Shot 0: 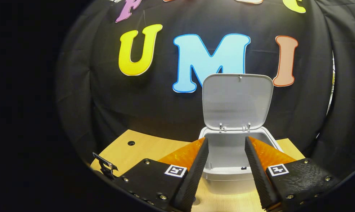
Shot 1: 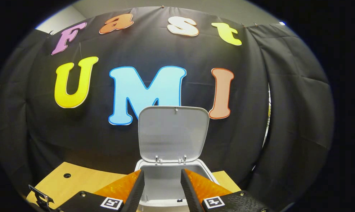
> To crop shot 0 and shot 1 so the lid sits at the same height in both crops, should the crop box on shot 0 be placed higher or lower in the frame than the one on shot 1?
higher
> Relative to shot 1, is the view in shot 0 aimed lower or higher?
lower
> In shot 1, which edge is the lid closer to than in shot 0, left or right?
left
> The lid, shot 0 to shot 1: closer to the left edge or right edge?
left edge
